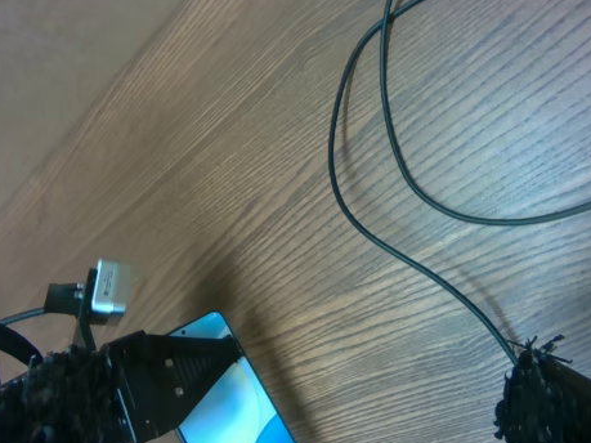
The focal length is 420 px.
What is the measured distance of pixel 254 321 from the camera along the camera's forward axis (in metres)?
0.41

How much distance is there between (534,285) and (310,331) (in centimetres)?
18.7

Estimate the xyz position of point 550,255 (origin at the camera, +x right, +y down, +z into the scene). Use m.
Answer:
(0.174, 0.023, 0.277)

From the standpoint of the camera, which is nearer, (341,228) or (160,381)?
(160,381)

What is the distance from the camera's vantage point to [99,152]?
1.833ft

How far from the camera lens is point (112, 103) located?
1.792ft

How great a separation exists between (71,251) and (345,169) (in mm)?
427

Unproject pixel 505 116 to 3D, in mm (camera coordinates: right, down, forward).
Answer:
(152, -76, 294)

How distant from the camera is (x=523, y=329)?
11.22 inches

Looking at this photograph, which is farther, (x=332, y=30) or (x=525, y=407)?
(x=332, y=30)

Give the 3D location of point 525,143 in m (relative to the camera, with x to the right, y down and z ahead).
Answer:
(0.163, -0.055, 0.287)

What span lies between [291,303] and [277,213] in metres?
0.09

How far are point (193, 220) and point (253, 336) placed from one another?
14.1cm

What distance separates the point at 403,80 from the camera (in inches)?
13.26

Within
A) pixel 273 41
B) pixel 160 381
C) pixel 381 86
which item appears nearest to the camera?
pixel 160 381

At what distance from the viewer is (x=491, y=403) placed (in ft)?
0.97

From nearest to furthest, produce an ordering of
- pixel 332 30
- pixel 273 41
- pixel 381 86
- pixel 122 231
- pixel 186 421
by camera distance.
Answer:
pixel 186 421 < pixel 381 86 < pixel 332 30 < pixel 273 41 < pixel 122 231

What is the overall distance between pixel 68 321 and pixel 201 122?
13.61 inches

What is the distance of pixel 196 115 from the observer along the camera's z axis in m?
0.46

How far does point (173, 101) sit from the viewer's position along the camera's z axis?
48.4 cm

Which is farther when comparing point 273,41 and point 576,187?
point 273,41

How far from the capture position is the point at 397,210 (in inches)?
13.25

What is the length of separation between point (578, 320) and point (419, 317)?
4.22 inches
